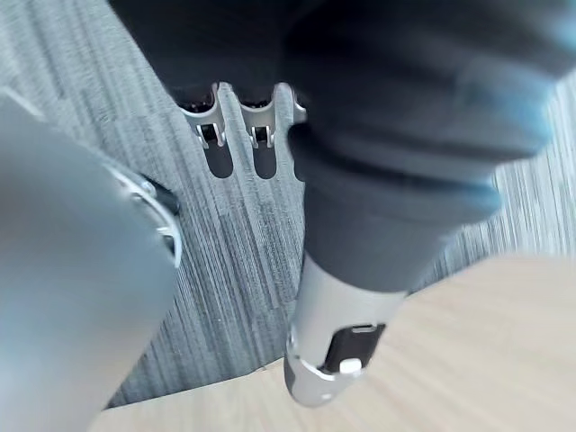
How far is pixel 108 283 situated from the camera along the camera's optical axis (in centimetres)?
14.1

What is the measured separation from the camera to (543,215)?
102.6cm

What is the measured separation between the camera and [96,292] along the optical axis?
13.2cm

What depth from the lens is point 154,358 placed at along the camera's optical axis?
1.720 ft

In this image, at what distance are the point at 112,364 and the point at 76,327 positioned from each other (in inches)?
1.52

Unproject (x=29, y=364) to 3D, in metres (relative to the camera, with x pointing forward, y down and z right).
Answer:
(0.098, 0.051, -0.098)

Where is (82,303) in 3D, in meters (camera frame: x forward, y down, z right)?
(0.123, 0.036, -0.097)

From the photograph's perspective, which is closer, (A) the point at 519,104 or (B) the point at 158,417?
(A) the point at 519,104

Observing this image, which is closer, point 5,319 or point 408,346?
point 5,319

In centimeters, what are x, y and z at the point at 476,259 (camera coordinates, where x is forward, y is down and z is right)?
(87.6, 11.5, 57.7)

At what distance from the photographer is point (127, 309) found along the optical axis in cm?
15.5

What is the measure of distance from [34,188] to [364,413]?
0.474m

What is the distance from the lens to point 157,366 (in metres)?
0.527

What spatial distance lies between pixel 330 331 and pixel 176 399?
24.05 inches

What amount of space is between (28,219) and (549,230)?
56.08 inches

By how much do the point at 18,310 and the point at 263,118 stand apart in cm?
11.9

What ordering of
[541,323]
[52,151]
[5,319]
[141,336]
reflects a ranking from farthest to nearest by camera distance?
[541,323], [141,336], [52,151], [5,319]

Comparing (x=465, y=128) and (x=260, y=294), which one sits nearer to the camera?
(x=465, y=128)

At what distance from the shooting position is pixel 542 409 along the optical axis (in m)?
0.344

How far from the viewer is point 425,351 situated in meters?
0.510

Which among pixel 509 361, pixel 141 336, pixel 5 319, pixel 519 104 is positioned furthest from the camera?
pixel 509 361

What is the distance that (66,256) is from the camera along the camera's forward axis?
116 mm

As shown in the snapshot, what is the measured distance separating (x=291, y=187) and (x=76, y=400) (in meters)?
0.549
